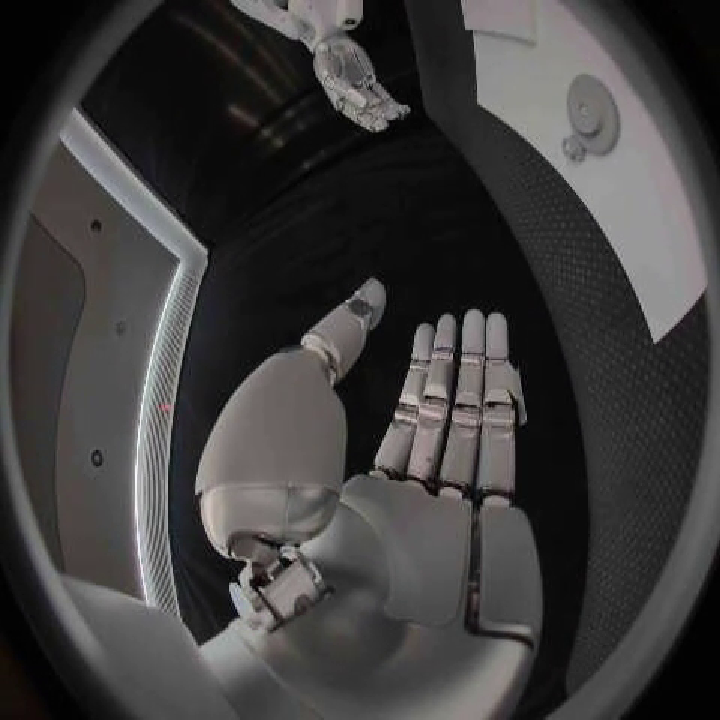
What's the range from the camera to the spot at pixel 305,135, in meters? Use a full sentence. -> In this image, the depth of the spot at pixel 305,135 is roughly 0.837 meters.
